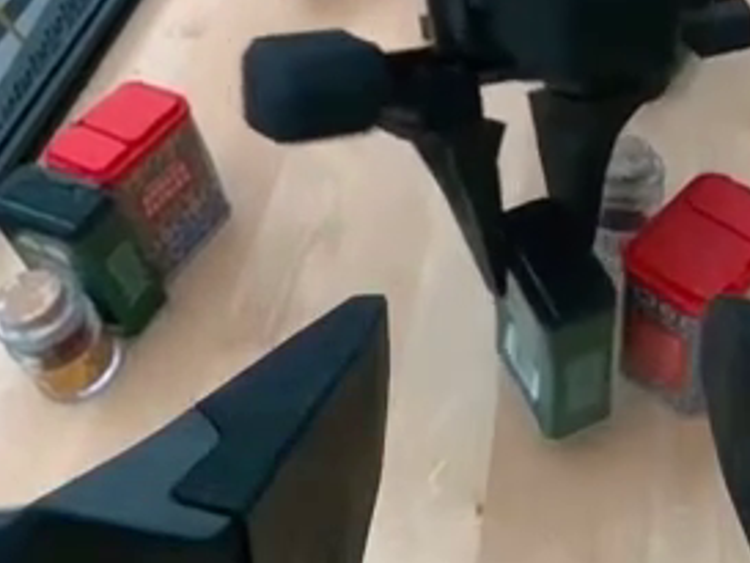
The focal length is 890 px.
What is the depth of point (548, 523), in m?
0.358
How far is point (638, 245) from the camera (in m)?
0.348
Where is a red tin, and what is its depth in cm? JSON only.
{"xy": [144, 163], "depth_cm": 42.6}
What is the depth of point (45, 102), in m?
0.561
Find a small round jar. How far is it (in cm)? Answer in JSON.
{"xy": [45, 328], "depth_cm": 39.0}
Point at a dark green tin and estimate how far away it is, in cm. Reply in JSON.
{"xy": [78, 240], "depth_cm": 39.3}
